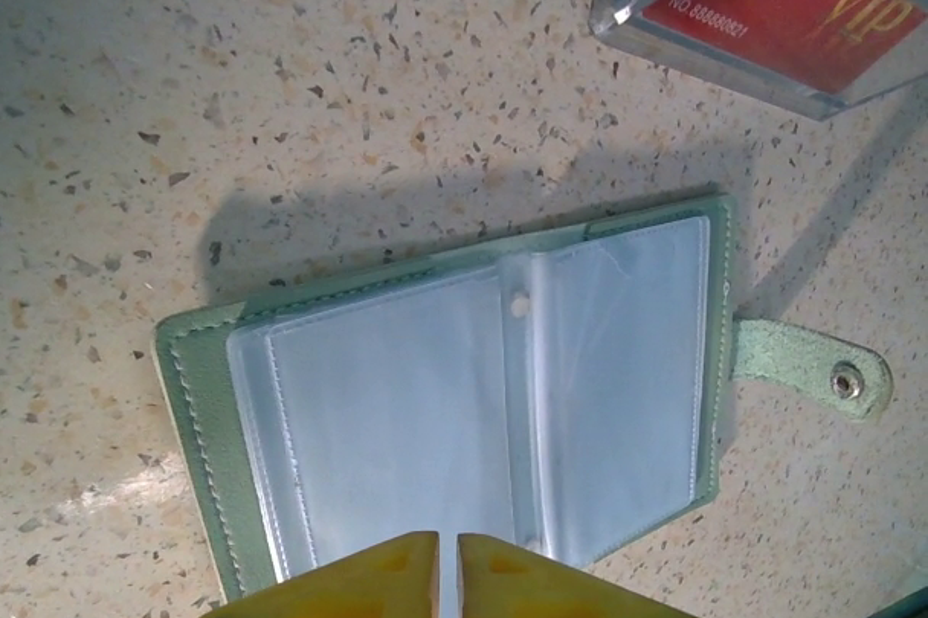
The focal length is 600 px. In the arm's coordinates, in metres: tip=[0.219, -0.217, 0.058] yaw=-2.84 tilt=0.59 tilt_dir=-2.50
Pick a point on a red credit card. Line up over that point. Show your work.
Red credit card: at (817, 34)
Where the gripper would land: (351, 467)
Error right in the image ~ 0.126 m
Error up in the image ~ 0.093 m
Image right, in the arm's axes = (cos(yaw), sin(yaw)) = (cos(-2.84), sin(-2.84)) = (-0.955, -0.297)
Image up, in the arm's axes = (-sin(yaw), cos(yaw)) = (0.297, -0.955)
Move = error right * image right + error up * image up = 0.126 * (-0.955, -0.297) + 0.093 * (0.297, -0.955) = (-0.093, -0.126) m
Target = tip + move = (0.219, -0.217) + (-0.093, -0.126) = (0.126, -0.343) m
Distance to move = sqrt((-0.093)**2 + (-0.126)**2) = 0.157 m
Lined up already (within 0.02 m)? 0.157 >= 0.02, so no
